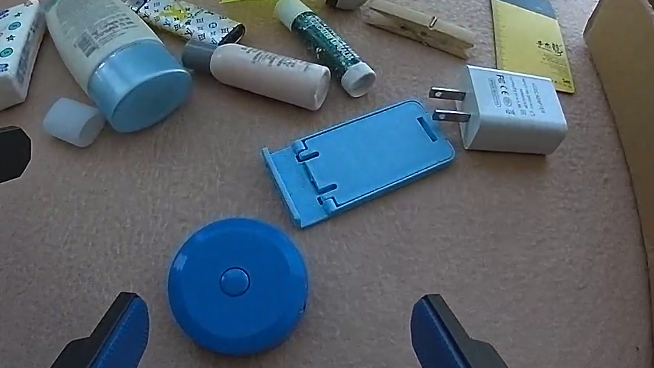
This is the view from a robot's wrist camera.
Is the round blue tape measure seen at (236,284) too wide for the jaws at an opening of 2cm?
yes
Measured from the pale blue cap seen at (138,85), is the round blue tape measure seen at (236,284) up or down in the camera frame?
down
